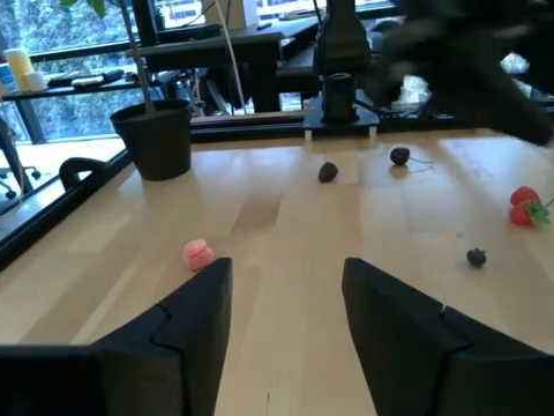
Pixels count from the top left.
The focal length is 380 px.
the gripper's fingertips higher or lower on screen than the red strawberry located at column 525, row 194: lower
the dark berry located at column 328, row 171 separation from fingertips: 15.8 inches
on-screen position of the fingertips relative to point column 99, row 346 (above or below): above
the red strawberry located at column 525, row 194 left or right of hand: right
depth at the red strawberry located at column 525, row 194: 14.5 inches
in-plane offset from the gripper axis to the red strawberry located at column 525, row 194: 10.2 inches right, 2.2 inches down
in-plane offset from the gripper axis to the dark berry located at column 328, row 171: 3.3 inches right, 2.5 inches down
